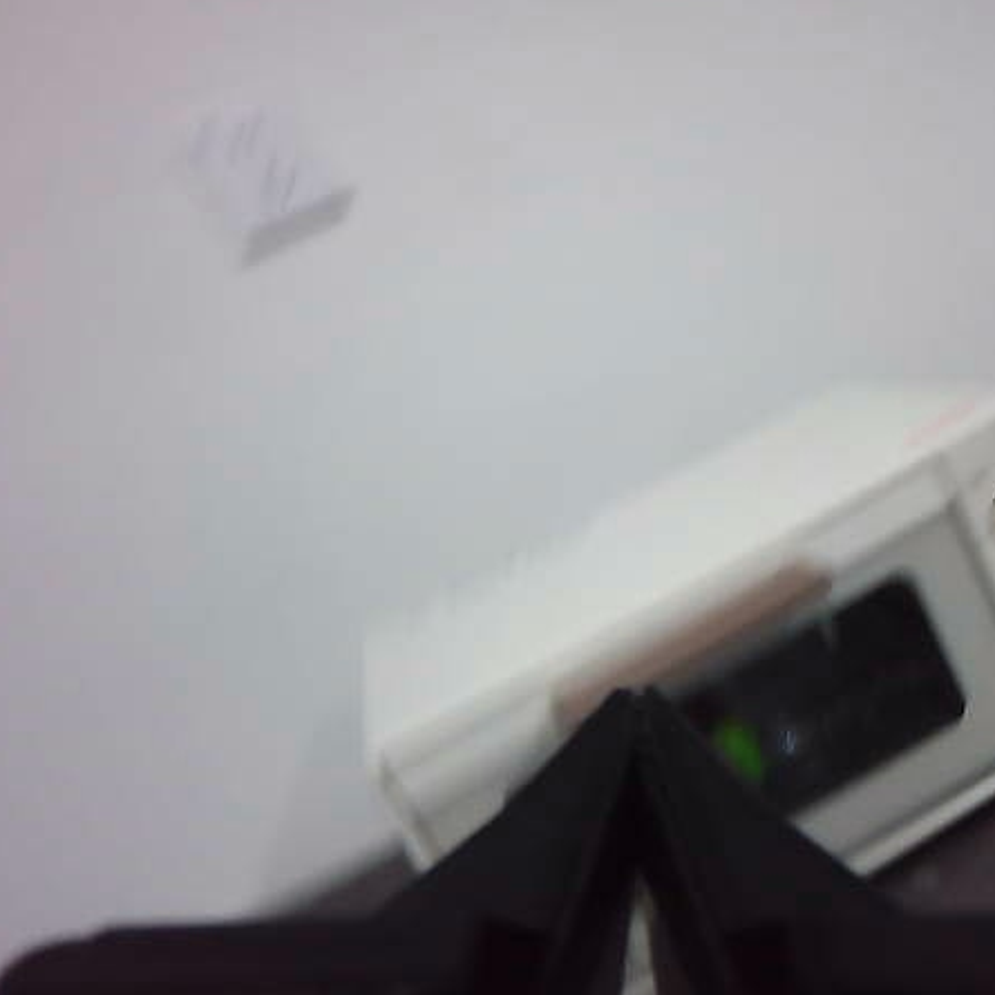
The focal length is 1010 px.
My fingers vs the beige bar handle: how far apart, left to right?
right by 16 mm
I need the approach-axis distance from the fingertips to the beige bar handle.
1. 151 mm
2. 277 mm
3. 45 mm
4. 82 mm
2
